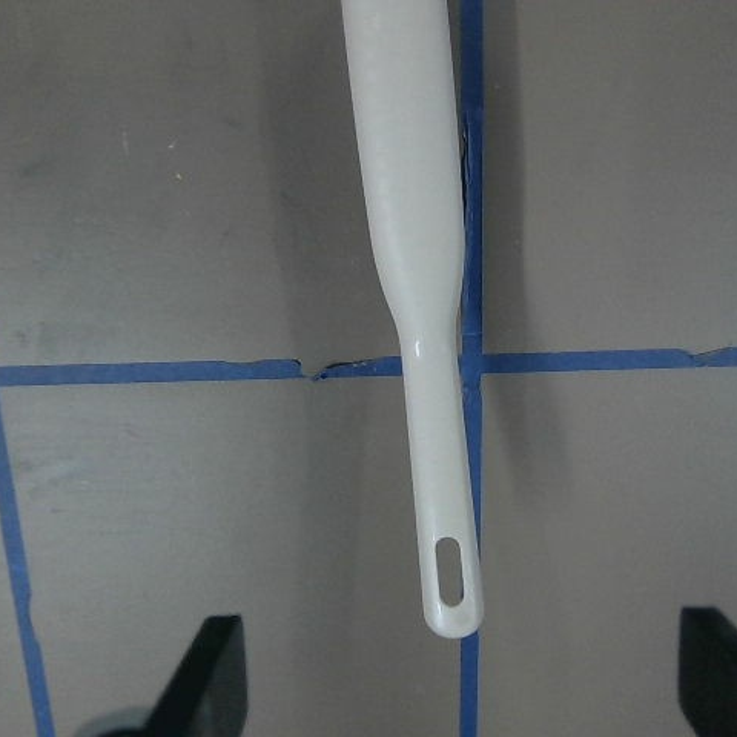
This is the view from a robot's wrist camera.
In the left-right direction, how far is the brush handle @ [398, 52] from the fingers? 1.5 cm left to line up with the brush handle @ [398, 52].
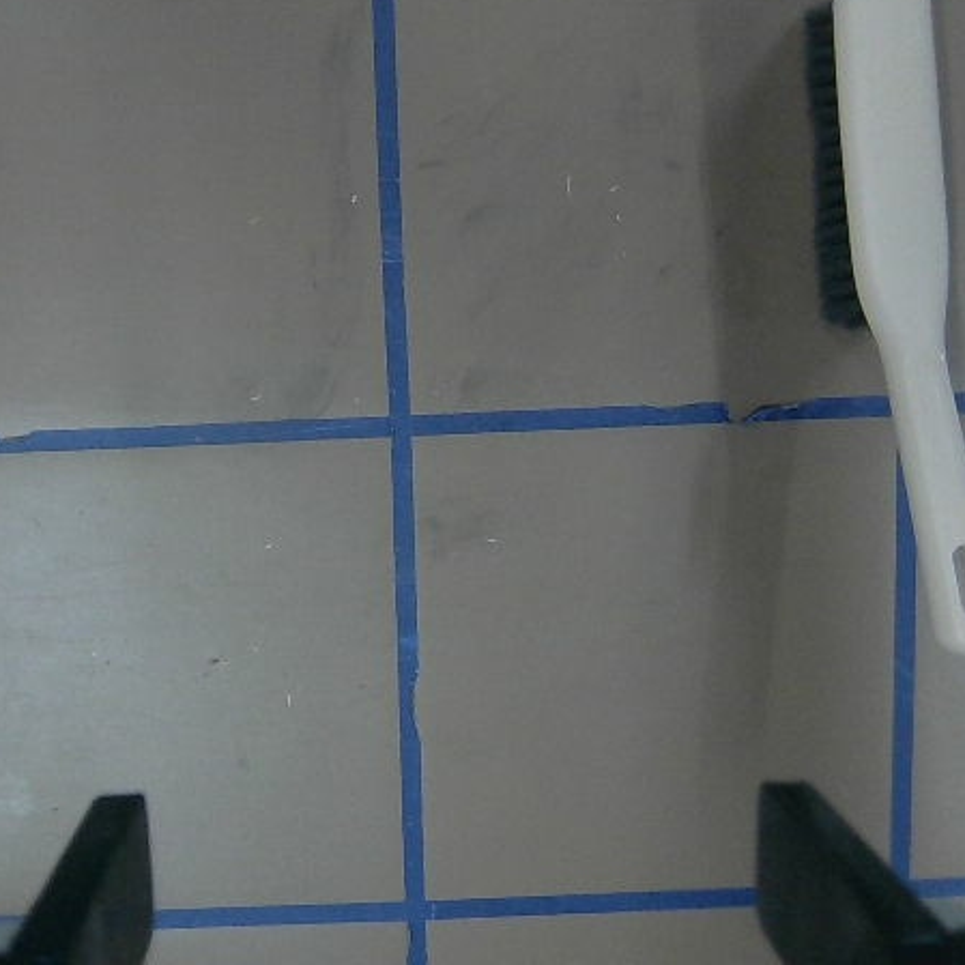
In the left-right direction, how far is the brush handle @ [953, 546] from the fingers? 21.6 cm right to line up with the brush handle @ [953, 546].
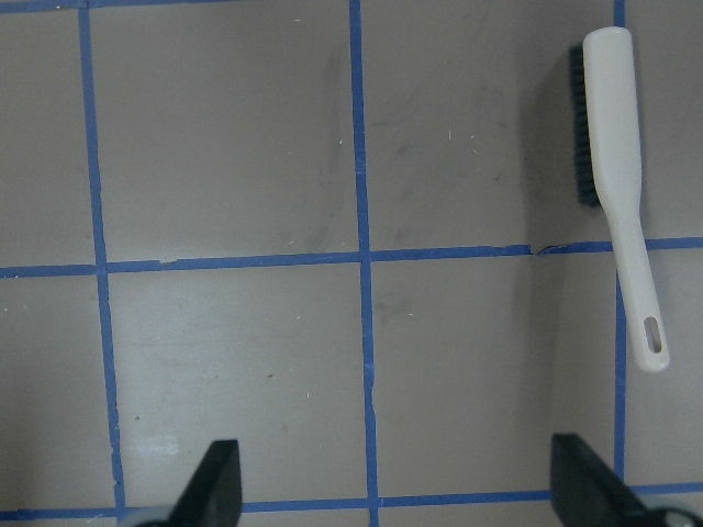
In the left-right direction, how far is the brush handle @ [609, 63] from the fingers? 19.2 cm right to line up with the brush handle @ [609, 63].
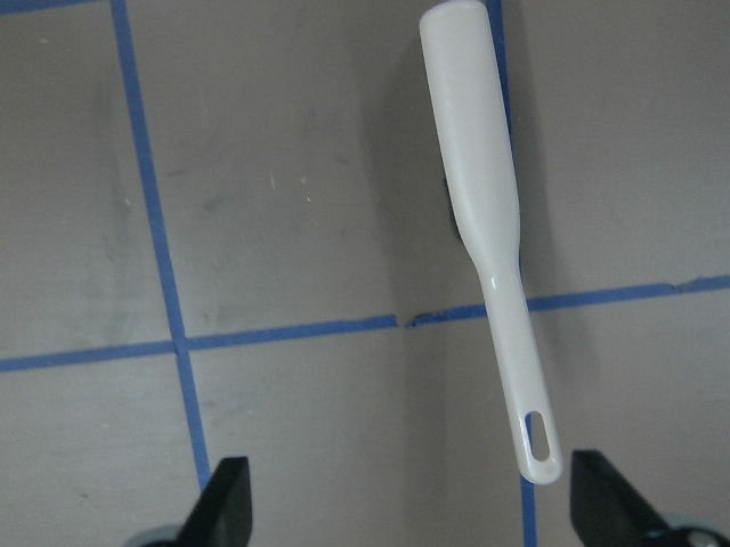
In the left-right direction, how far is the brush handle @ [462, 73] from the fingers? 4.0 cm right to line up with the brush handle @ [462, 73].
